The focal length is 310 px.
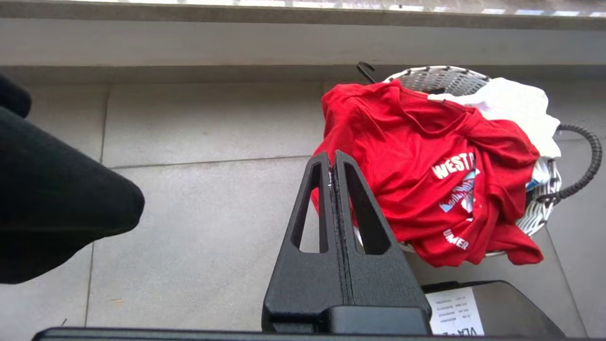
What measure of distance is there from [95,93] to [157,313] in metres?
0.606

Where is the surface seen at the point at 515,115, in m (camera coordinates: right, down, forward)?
(0.381, -0.104, 0.543)

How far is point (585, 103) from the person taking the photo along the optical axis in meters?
1.058

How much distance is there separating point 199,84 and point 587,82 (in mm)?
1337

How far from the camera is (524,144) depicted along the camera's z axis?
486mm

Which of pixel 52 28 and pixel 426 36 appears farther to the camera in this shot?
pixel 426 36

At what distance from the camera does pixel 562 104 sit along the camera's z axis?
104.6 centimetres

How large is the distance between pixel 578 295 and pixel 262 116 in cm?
100.9

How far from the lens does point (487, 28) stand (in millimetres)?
794

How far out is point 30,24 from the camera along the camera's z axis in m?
0.644

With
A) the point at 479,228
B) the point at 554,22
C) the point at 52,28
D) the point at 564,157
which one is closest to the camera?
the point at 479,228

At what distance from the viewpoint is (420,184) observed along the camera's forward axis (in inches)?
17.61

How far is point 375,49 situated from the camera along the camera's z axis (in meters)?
0.837

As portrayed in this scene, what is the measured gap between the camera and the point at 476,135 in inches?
19.24

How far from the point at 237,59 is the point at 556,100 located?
42.38 inches

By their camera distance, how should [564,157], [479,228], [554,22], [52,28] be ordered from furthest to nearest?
[564,157]
[554,22]
[52,28]
[479,228]

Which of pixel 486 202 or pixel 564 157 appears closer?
pixel 486 202

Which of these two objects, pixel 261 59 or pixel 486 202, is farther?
pixel 261 59

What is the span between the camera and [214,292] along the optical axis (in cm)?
73.1

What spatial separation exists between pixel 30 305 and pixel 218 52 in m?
0.719

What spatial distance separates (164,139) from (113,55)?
0.766 feet

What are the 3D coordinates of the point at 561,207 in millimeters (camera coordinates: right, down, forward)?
(773, 99, 904)

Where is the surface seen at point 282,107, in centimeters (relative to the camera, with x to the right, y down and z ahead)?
(-5.6, -19.7, 91.0)
